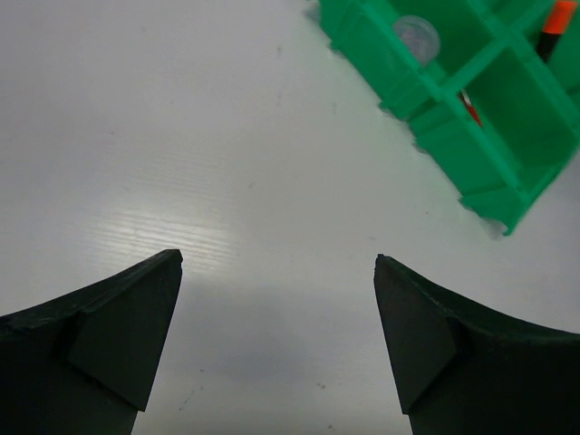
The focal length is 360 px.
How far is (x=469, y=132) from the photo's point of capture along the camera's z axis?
0.344 meters

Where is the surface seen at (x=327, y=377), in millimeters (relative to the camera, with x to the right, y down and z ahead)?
(38, 157, 355)

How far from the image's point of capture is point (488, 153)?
345mm

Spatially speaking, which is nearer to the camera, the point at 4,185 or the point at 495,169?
the point at 4,185

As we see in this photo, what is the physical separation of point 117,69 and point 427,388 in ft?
1.249

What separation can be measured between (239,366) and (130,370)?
0.819ft

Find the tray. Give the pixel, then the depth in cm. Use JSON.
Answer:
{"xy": [444, 91], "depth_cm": 33.9}

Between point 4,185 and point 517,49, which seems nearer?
point 4,185

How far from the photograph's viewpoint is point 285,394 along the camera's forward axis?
0.342 m

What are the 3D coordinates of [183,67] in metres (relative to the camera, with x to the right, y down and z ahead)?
(-0.110, -0.158, 0.364)

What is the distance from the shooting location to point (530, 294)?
1.409 feet

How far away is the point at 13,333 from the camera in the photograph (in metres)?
0.061

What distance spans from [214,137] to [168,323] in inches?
10.22

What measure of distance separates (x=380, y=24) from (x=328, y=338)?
312 mm

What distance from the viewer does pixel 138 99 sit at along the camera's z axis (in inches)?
13.69

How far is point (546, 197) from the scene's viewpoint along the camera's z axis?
18.04 inches

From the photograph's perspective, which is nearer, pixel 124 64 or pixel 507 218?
pixel 124 64

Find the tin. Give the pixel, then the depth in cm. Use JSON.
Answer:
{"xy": [416, 37], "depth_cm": 37.5}

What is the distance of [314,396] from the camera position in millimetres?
349
